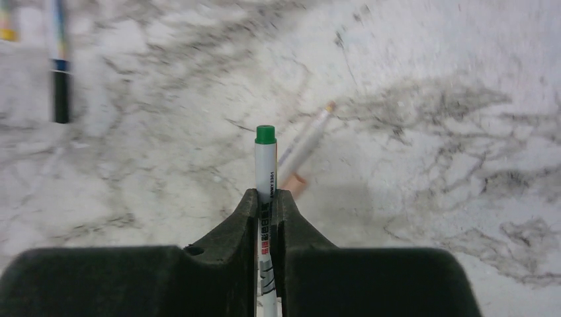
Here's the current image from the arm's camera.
In this photo, of the spot at pixel (443,216) and the spot at pixel (141,86), the more distant one is the spot at pixel (141,86).
In this photo, of the spot at pixel (332,19) and the spot at pixel (65,113), the more distant one is the spot at pixel (65,113).
In this photo, of the spot at pixel (380,116) and the spot at pixel (65,93), the more distant one is the spot at pixel (65,93).
Seen from the camera, the spot at pixel (413,244) lies at a depth of 194 millimetres.
